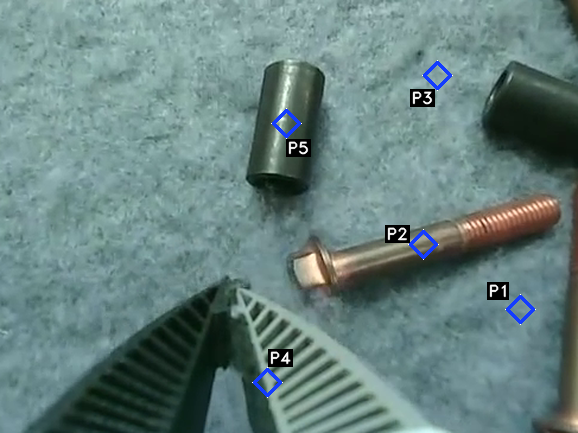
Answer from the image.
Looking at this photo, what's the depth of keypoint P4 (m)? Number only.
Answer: 0.093
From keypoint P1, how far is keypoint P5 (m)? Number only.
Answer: 0.080
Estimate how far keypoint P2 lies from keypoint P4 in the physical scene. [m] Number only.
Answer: 0.066
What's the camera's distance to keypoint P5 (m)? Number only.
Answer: 0.144
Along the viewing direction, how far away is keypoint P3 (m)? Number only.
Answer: 0.163
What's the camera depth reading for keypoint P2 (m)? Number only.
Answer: 0.142
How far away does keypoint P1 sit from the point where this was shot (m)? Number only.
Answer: 0.147
